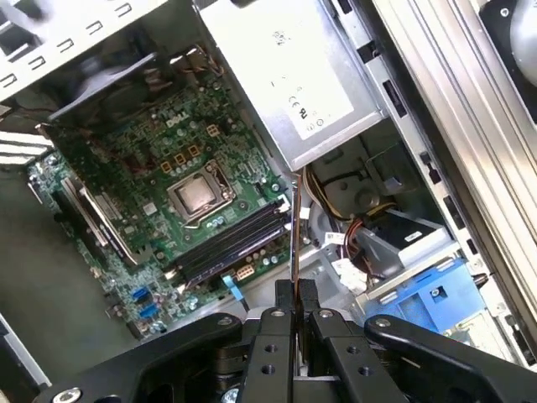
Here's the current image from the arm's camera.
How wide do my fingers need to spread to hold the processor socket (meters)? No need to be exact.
0.07 m wide.
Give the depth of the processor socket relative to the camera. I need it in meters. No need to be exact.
Close to 0.38 m.
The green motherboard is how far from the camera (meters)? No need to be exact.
Estimated at 0.38 m.
